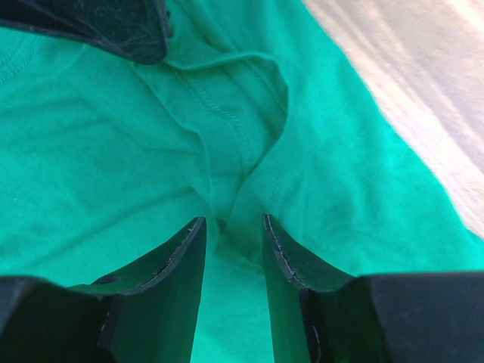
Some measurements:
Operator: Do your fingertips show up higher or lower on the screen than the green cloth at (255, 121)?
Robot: Lower.
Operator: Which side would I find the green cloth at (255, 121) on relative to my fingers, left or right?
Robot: Right.
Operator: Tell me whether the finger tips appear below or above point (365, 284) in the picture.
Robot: Above.
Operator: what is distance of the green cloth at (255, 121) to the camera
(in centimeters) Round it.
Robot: 15 centimeters.
